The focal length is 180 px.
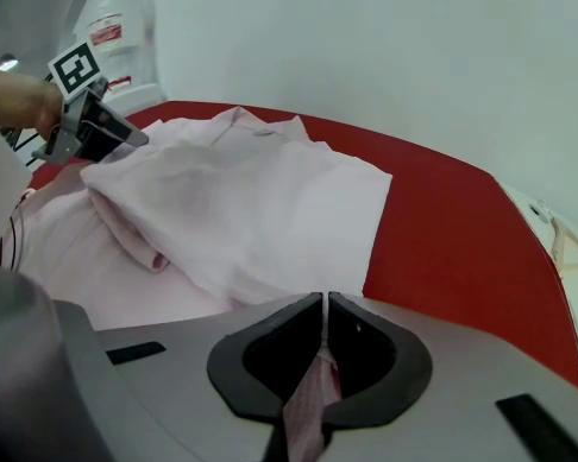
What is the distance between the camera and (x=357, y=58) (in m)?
0.270

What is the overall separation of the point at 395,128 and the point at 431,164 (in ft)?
0.477

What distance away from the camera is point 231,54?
384mm

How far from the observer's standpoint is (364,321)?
0.074 meters

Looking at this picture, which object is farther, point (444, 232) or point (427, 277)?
point (444, 232)

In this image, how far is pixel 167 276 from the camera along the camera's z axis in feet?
0.399

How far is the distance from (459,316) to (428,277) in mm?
41

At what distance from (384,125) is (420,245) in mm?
351

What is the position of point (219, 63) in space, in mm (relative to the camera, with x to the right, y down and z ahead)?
(-246, -509, 419)

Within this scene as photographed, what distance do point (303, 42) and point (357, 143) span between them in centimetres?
30.1

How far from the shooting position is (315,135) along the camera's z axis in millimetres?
311

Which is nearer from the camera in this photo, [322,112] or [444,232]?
[444,232]

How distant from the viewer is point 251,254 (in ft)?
0.466

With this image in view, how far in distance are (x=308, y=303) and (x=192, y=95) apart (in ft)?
2.646

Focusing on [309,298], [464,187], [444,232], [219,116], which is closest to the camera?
[309,298]

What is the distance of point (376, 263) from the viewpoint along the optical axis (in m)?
0.133

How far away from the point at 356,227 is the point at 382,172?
0.111 metres

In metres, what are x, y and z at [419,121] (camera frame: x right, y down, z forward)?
(0.292, -0.249, 0.294)

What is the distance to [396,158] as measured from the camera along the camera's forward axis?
261 mm

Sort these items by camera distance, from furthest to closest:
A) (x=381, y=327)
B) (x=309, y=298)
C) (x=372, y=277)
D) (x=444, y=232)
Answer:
(x=444, y=232) > (x=372, y=277) > (x=309, y=298) > (x=381, y=327)

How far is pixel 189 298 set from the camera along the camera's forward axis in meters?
0.124

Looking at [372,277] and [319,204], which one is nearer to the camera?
[372,277]

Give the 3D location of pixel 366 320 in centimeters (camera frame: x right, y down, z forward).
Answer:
(3.4, 4.2, 7.4)
